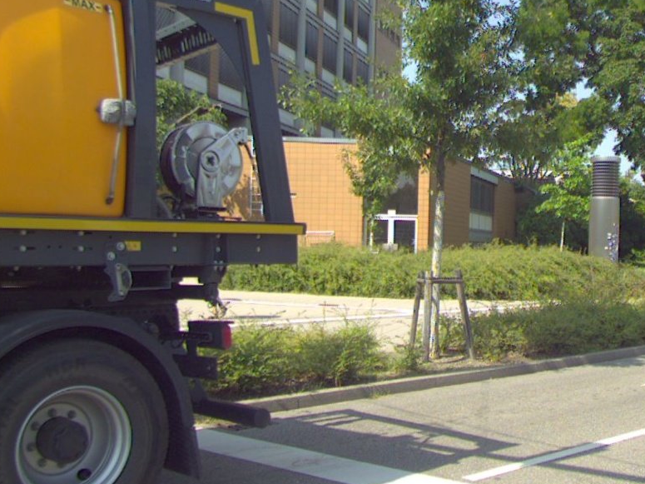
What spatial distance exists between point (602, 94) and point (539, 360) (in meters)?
37.0

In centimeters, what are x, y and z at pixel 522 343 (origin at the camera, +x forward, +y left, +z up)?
(1155, -287, -140)

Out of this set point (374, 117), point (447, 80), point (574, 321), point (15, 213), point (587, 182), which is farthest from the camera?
point (587, 182)

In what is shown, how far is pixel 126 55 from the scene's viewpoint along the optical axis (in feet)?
22.3

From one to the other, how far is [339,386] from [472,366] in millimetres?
2193

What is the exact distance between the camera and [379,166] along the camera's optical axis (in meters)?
11.5

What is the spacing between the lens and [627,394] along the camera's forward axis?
869 centimetres

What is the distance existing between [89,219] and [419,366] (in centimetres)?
635

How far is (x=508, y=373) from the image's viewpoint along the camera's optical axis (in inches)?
408

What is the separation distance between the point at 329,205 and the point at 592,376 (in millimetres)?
21474

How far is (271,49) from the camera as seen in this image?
17.3 ft

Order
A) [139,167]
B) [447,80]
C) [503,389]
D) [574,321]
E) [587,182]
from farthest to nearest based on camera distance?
1. [587,182]
2. [574,321]
3. [447,80]
4. [503,389]
5. [139,167]

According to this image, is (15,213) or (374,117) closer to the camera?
(15,213)

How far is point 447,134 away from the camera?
1083 centimetres

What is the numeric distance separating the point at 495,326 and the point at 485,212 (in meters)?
28.3

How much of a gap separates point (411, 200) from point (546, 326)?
83.1 feet

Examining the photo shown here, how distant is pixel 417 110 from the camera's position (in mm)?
10163

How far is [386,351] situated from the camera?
456 inches

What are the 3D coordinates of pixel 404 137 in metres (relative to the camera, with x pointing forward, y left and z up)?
(11.29, -1.15, 1.39)

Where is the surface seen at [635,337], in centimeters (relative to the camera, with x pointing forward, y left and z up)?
(1305, -514, -151)

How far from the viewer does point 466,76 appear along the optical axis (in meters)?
10.0

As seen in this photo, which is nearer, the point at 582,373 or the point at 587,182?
the point at 582,373

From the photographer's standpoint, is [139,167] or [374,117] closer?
[139,167]
